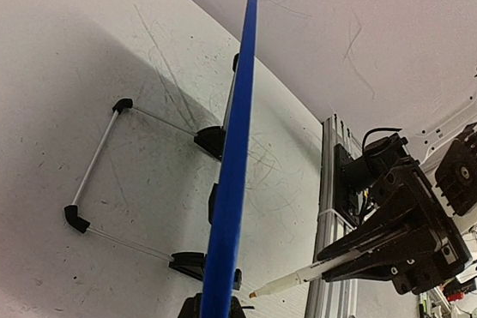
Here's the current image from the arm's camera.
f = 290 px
Suppose the blue strip seen at (224, 234) was accidentally set down in the marker seen at (313, 271)'s spot. To return it, should it go left or right in this view?
Left.

To guard the blue strip seen at (224, 234) against a sideways collision with the marker seen at (313, 271), on which side of the blue strip seen at (224, 234) should a bumper go, right or left?
Right.

If a fog effect that thickens with distance were added to this image, which of the marker seen at (313, 271) or the blue strip seen at (224, 234) would stay more clearly visible?
The blue strip.

Suppose you skip the marker seen at (313, 271) except when it is farther from the camera than the blue strip seen at (224, 234). Do you skip the marker seen at (313, 271)?
No.

